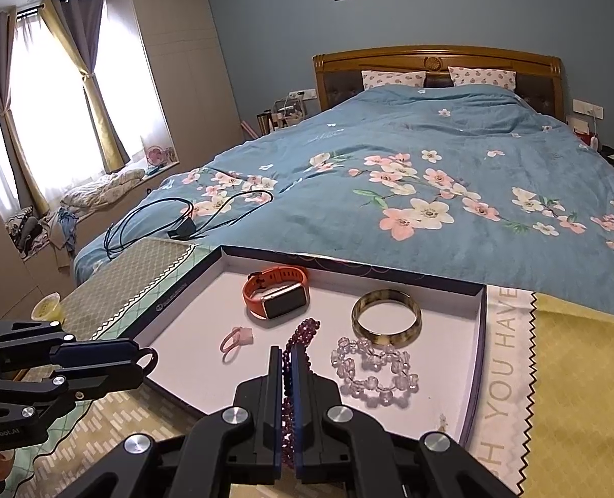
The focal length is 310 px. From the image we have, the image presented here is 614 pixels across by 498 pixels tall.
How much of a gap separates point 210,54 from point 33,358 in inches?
118.05

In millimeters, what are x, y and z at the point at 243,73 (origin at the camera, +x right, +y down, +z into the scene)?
(-555, -1651, 2535)

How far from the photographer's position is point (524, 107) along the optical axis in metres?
1.29

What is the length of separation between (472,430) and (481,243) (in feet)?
1.17

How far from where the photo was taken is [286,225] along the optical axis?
57.4cm

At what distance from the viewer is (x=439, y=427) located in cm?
17.2

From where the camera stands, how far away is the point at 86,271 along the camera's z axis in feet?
2.70

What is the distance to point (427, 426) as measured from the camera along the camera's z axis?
17.5cm

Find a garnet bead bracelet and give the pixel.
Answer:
(301,333)

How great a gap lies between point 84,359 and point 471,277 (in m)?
0.45

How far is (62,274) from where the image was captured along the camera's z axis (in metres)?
1.62

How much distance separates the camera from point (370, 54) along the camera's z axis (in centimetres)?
188.0

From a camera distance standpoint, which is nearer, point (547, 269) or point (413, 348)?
point (413, 348)

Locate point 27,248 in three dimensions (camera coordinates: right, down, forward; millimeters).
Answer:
(-1780, -58, 1409)

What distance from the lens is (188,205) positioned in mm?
867

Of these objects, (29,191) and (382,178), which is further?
(29,191)

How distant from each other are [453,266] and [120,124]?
2.70 m

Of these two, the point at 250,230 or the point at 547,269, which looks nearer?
the point at 547,269
